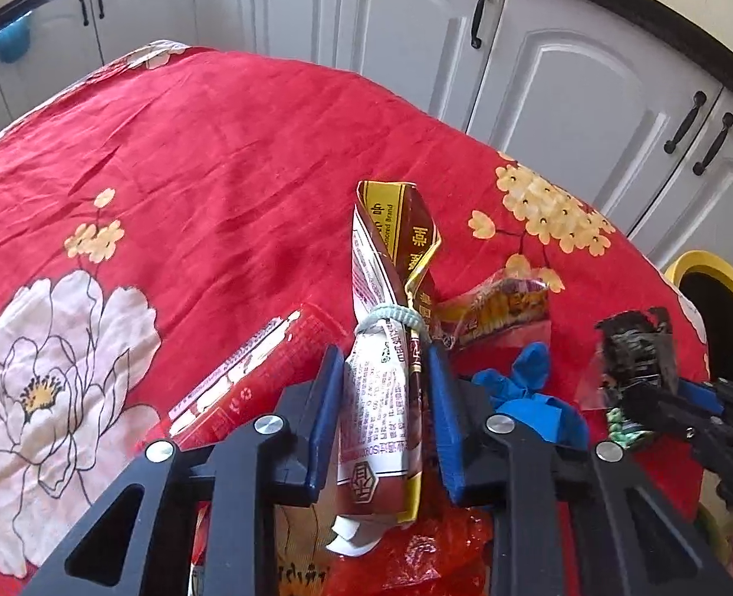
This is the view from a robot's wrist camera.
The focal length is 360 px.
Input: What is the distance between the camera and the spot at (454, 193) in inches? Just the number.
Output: 8.3
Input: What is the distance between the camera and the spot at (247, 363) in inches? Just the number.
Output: 4.8
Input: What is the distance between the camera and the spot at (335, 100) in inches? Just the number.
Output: 9.9
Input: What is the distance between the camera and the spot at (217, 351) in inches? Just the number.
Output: 5.7
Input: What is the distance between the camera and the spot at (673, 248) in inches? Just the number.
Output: 19.3
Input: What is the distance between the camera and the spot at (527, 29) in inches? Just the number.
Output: 17.4
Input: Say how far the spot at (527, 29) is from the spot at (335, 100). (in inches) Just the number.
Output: 18.1
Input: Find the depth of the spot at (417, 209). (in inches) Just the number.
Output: 5.5
